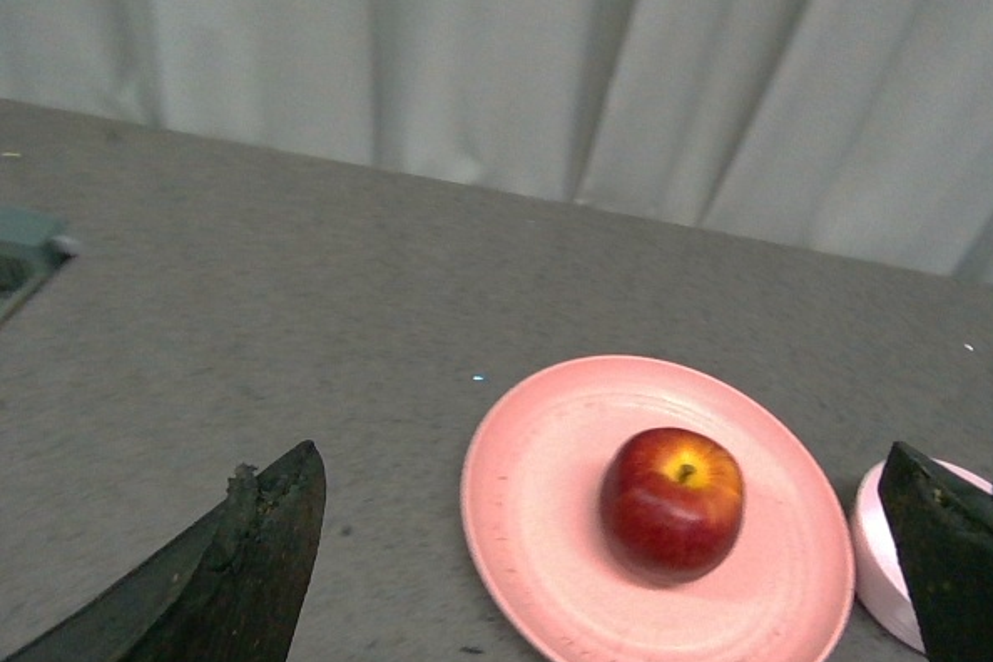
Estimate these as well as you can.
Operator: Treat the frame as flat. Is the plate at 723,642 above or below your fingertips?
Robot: The plate at 723,642 appears below the fingertips in the frame.
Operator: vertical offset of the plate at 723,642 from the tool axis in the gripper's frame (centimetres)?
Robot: Go 25.0cm down.
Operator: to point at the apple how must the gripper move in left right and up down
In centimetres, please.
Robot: Adjust 5.8cm to the right and 16.6cm down.
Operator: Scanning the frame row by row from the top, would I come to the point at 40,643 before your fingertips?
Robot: No.
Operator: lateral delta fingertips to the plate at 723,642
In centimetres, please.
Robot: For the plate at 723,642: 9.2cm to the right.
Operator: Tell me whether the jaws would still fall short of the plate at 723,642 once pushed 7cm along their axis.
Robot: yes
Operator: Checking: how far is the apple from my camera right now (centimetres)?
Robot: The apple sits about 33.2cm away.
